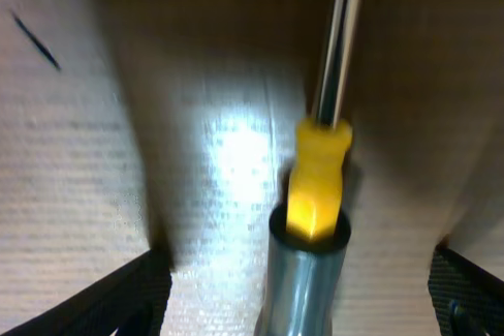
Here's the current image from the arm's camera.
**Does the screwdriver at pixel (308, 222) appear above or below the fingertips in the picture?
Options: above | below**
above

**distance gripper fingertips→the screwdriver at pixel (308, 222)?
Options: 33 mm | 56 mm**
33 mm

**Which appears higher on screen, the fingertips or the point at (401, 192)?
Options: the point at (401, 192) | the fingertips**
the point at (401, 192)

